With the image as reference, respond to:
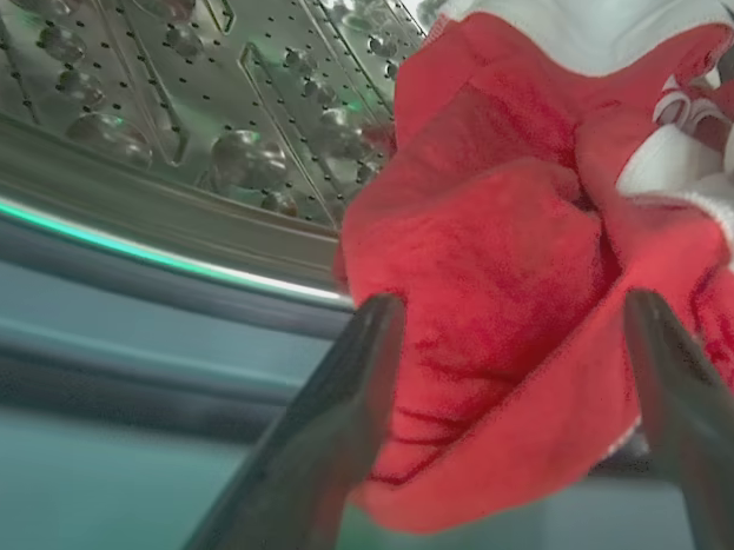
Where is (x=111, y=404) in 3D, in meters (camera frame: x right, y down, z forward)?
(-0.050, 0.026, 0.133)

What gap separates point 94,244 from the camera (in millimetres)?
149

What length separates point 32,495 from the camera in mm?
121

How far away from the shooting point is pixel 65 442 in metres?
0.126

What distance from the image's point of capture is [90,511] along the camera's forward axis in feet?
0.404

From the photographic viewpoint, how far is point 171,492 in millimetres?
130

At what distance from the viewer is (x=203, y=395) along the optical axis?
14.1cm

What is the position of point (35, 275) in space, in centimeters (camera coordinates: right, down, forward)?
(-6.8, -0.1, 13.9)

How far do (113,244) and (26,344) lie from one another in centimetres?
3.0

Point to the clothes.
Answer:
(488, 273)

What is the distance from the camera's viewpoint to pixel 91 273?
14.5 centimetres

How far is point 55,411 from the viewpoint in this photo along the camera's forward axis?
128mm
